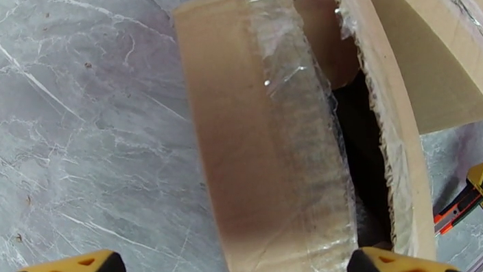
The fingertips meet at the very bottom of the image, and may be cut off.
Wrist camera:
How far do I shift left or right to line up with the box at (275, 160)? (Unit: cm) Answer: right by 1.6 centimetres
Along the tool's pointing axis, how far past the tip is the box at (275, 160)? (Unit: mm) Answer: 60 millimetres
